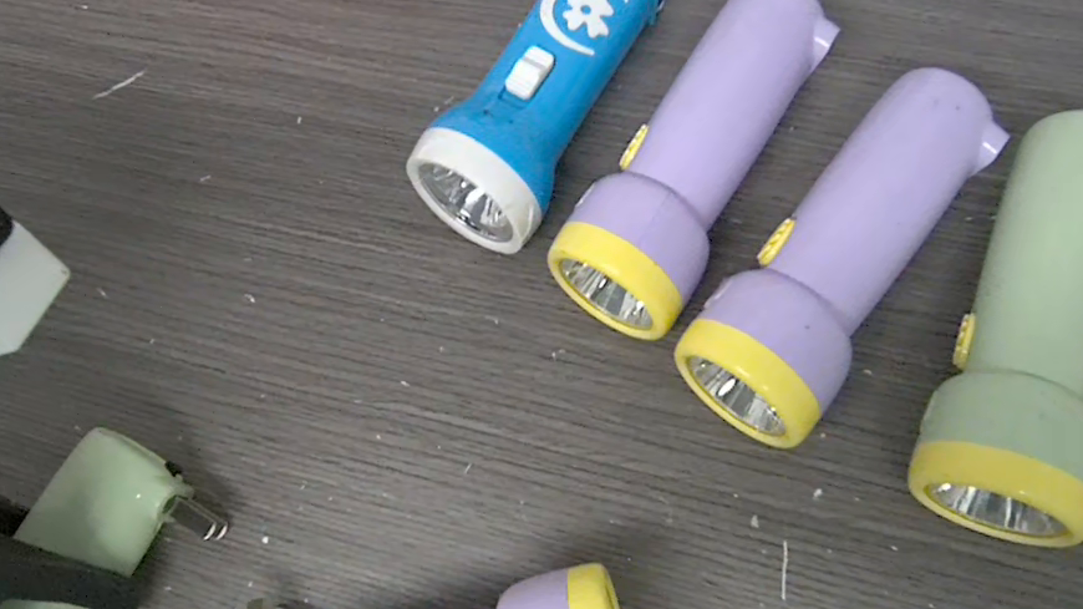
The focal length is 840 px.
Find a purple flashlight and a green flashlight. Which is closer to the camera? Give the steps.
Purple flashlight: pixel (629, 250), depth ≈ 24.6 cm
Green flashlight: pixel (1011, 442), depth ≈ 21.8 cm
Comparison: 21.8 < 24.6
Closer: green flashlight
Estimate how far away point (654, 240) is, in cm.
24.6
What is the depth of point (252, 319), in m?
0.313
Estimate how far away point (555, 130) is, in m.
0.273
